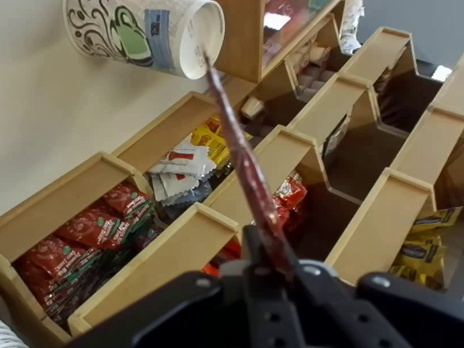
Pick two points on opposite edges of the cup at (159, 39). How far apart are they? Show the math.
Real size ≈ 13.2 cm
Edge pixels: (69, 39), (222, 39)
Size in pixels = 222 − 69 = 153 px
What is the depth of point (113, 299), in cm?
33.8
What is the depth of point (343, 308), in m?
0.100
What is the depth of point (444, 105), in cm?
53.2
